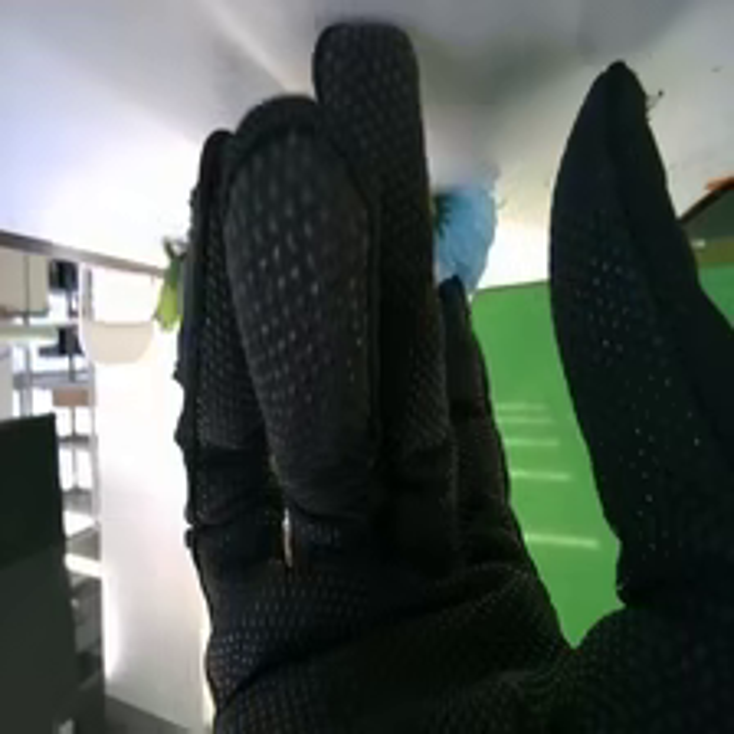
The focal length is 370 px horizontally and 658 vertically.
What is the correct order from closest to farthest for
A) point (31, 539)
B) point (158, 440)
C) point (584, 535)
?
point (31, 539), point (584, 535), point (158, 440)

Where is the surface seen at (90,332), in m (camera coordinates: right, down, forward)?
(-1.941, -0.126, 2.539)

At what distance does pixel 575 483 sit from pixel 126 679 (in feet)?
11.969

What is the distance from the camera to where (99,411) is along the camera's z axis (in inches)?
125.14

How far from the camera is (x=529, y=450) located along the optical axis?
1209 mm

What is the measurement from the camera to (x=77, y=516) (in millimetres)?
3747

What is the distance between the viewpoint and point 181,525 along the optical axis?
2990 millimetres

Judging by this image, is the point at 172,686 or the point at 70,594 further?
the point at 172,686

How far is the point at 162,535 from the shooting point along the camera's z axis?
9.971 ft

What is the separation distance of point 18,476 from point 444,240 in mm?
897

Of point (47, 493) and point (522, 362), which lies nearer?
point (47, 493)

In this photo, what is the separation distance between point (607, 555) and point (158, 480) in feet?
10.276

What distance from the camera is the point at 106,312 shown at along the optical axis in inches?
109.74

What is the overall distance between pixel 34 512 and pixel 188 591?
256.9 centimetres

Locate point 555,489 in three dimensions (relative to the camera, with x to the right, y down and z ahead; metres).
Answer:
(0.596, 0.227, 1.189)

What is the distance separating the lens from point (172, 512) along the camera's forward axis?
3.010 metres

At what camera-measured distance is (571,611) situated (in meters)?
1.189

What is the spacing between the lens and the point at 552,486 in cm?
119.1

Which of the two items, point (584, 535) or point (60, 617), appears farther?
point (584, 535)

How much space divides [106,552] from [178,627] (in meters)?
0.797

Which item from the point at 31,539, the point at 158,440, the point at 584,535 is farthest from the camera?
the point at 158,440

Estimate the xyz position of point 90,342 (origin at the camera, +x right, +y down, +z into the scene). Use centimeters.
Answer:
(-195.1, -8.8, 255.2)

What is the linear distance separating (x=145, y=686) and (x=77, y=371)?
211.2cm
